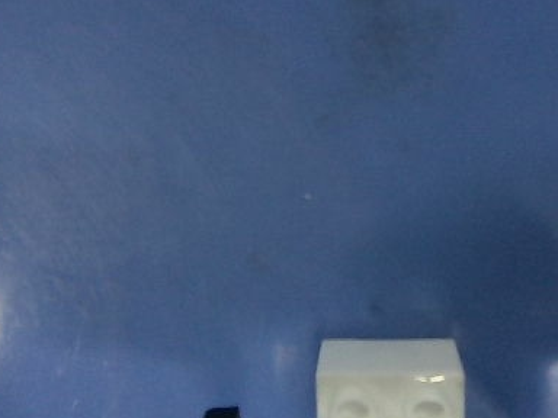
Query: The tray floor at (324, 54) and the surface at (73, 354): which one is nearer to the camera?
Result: tray floor at (324, 54)
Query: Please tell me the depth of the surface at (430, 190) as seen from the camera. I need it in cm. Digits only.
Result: 16.1
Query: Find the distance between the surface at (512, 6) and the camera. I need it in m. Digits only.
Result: 0.150
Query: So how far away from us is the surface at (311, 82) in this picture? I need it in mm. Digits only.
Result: 160
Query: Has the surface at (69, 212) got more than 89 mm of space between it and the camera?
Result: yes
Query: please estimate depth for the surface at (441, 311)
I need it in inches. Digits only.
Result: 6.6
